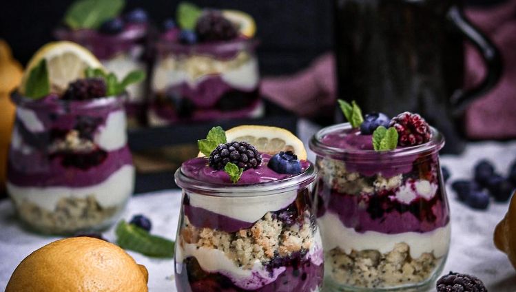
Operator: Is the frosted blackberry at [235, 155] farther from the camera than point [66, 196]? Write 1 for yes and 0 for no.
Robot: 0
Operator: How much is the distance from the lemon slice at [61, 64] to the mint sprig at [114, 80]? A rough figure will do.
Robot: 35 millimetres.
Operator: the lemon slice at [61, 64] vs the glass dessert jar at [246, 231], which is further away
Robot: The lemon slice.
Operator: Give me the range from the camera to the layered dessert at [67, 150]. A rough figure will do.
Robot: 690 millimetres.
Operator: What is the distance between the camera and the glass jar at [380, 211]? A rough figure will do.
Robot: 583 millimetres.
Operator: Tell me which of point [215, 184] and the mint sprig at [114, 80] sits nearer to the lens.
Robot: Point [215, 184].
